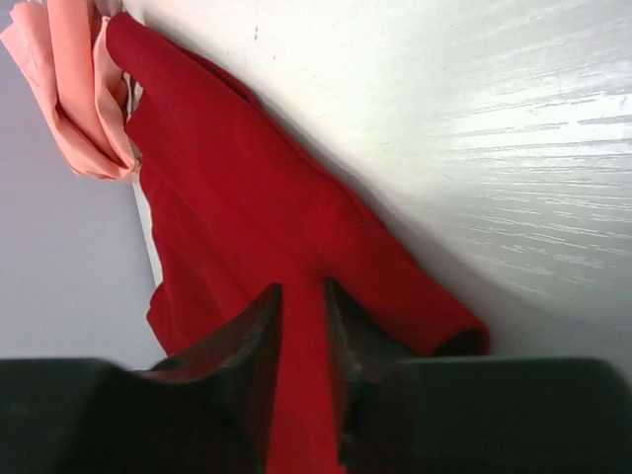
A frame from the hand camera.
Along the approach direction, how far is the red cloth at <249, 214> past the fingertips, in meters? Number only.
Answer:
0.05
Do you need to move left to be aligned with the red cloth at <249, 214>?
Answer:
yes
